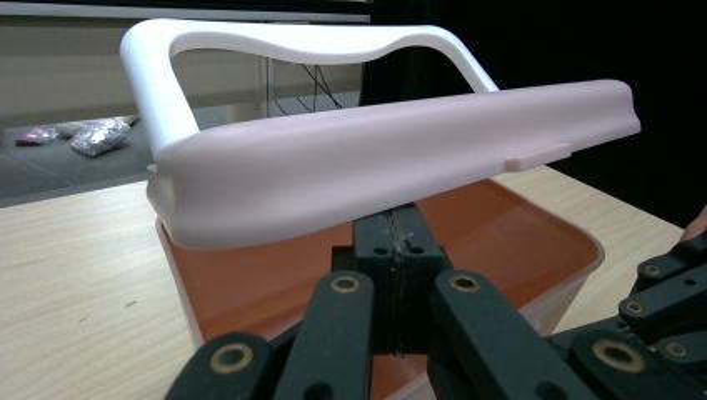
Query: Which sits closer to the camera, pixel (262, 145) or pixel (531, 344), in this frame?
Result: Looks like pixel (531, 344).
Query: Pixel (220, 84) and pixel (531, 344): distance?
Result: I get 1.643 metres.
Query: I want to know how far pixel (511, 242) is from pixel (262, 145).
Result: Estimated: 0.225 metres.
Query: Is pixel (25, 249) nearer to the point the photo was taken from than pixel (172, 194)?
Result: No.
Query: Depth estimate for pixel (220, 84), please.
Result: Roughly 1.505 metres.
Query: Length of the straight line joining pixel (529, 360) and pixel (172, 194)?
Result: Estimated: 0.075 metres.
